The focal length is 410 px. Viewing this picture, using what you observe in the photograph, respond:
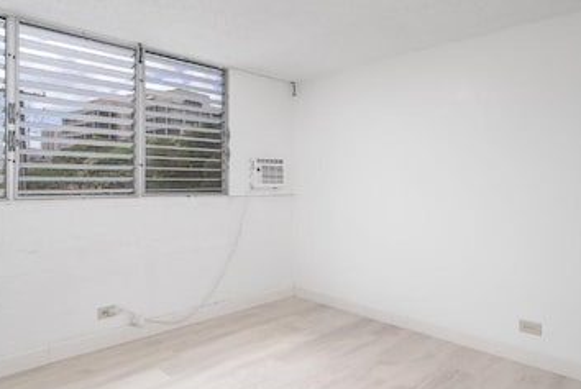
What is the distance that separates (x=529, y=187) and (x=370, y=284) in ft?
5.06

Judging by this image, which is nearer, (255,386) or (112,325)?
(255,386)

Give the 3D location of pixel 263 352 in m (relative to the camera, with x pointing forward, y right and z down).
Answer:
(2.99, -0.22, 1.18)

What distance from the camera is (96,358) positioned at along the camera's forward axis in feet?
9.03

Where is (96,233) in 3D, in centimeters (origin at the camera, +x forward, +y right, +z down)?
(291, -147, 30)

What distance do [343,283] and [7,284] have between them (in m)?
2.88

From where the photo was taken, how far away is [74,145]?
2.85 m

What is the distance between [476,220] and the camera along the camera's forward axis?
325 centimetres

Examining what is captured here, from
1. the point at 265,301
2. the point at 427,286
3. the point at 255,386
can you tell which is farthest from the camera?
the point at 265,301

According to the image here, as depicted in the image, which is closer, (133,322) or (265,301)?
(133,322)

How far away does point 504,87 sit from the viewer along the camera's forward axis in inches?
123

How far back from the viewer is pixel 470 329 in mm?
3264

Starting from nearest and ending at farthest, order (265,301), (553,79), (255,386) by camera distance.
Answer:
1. (255,386)
2. (553,79)
3. (265,301)

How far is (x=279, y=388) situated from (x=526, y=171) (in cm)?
224

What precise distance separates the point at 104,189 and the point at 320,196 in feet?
7.08

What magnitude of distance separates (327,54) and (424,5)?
41.5 inches

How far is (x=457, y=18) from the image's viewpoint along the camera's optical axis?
290 centimetres

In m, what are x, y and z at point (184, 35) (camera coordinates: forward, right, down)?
(3.03, -0.82, -1.19)

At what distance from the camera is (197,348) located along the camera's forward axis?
3.00 meters

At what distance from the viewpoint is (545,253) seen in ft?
9.68

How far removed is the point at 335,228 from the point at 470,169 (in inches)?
54.6

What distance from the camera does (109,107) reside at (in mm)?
3060
